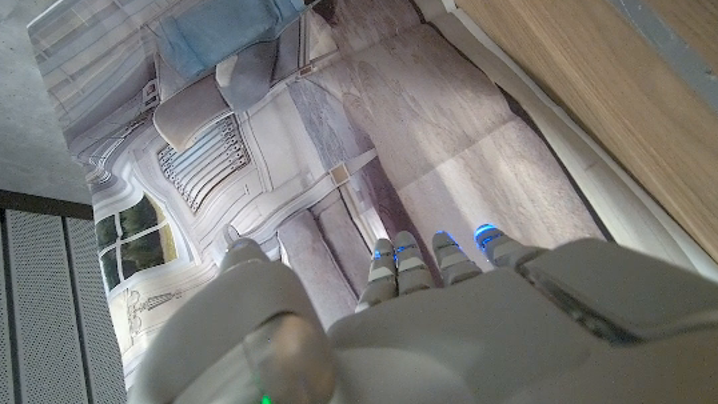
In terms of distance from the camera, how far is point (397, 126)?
0.416 metres

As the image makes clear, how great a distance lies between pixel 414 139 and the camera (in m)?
0.405

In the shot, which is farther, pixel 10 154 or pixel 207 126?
pixel 10 154

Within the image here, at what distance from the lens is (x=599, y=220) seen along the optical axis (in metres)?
0.323

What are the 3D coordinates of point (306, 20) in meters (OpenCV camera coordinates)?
(-0.102, -0.315, 0.569)

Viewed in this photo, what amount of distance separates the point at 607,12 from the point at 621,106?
0.080 metres

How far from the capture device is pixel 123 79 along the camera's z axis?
0.728 meters

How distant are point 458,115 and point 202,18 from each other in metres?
0.664

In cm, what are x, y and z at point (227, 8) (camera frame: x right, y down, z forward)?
(-31.0, -41.5, 69.1)

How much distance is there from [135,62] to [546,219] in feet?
3.063

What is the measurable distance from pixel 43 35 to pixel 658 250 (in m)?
1.221

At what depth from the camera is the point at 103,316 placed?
3.524 ft

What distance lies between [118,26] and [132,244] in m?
0.533

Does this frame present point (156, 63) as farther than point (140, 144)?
Yes

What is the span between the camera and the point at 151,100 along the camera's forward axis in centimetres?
67.1

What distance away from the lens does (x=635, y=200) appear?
0.316m

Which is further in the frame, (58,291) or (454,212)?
(58,291)

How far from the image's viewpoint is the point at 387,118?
0.423 meters

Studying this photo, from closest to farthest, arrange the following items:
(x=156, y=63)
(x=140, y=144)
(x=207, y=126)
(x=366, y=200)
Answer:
(x=366, y=200) < (x=207, y=126) < (x=140, y=144) < (x=156, y=63)

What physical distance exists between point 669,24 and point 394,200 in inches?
10.33

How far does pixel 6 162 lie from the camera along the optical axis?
38.47 inches

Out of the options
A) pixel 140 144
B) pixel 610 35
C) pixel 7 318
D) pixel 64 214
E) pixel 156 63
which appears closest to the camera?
pixel 610 35

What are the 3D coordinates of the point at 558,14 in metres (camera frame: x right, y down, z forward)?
(0.197, -0.171, 0.319)
